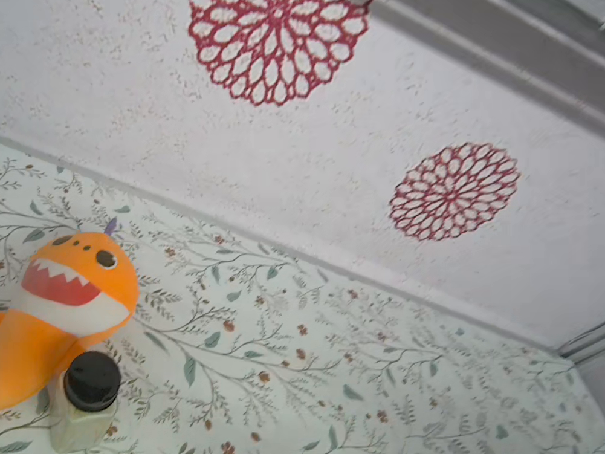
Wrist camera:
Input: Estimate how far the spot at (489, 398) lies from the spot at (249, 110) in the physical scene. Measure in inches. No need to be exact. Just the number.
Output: 22
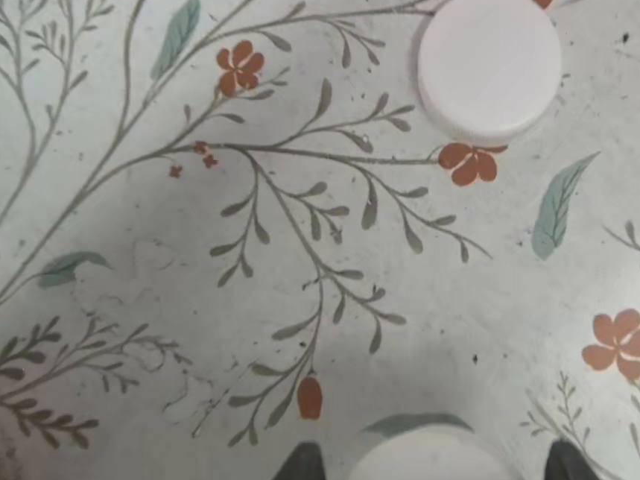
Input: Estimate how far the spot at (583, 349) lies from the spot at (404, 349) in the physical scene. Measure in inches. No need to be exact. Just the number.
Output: 2
